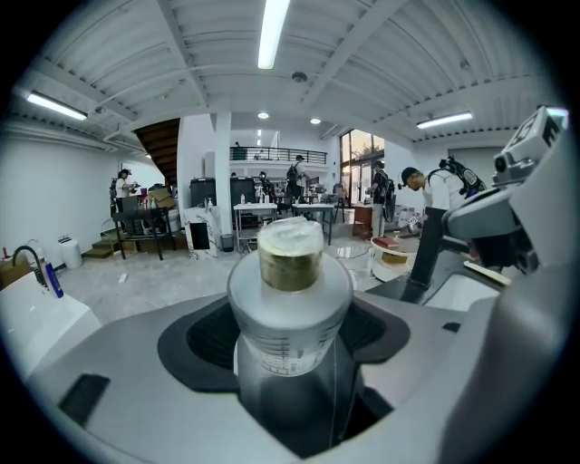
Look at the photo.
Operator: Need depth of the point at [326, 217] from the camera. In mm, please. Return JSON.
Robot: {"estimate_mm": 2893}
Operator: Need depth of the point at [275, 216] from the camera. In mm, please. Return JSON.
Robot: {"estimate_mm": 2313}
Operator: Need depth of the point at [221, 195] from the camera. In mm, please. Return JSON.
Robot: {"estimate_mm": 2182}
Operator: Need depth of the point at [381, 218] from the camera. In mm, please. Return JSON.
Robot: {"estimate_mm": 2539}
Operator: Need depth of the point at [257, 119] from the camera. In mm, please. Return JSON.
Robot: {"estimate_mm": 6108}
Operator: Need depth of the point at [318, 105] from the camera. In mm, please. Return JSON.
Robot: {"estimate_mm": 2234}
